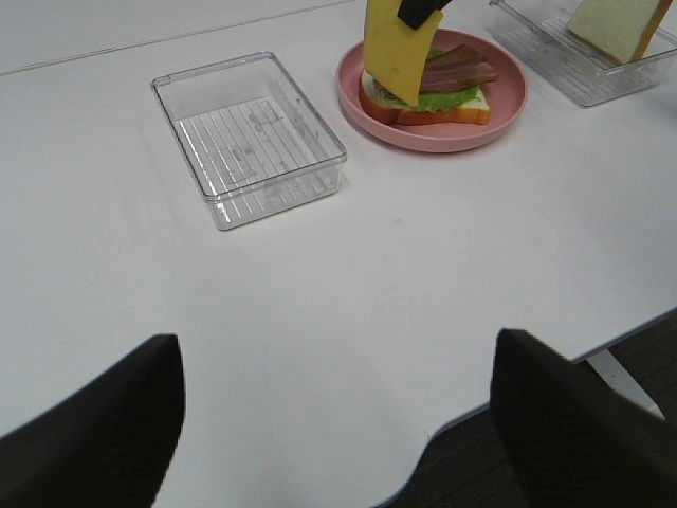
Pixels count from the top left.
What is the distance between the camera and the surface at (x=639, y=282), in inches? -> Roughly 17.4 inches
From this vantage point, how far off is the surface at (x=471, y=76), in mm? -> Roughly 567 millimetres
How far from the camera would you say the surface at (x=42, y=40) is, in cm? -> Roughly 66.6 centimetres
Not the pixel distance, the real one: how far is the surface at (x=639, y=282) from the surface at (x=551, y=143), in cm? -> Roughly 18.1 centimetres
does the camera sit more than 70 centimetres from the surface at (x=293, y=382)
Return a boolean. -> False
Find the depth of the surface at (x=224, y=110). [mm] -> Roughly 583 millimetres
